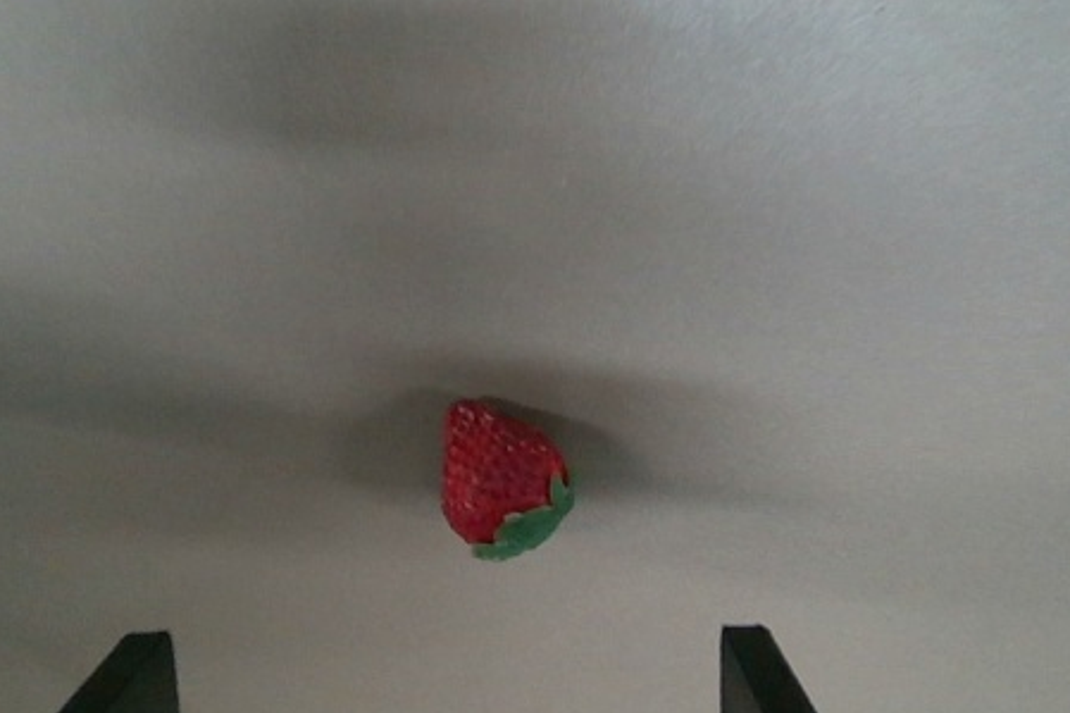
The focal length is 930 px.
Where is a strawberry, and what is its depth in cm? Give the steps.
Location: (508, 494)
Edges: (504, 560), (512, 417)
Size in the image = √((512 − 504)² + (560 − 417)²) = 143 px
Physical size ≈ 3.4 cm
Distance from the camera = focal length × physical size / size in the image = 930 × 3.4 / 143 = 22.1 cm
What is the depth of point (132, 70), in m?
0.200
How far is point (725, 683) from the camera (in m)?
0.143
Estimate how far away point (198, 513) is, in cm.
23.5
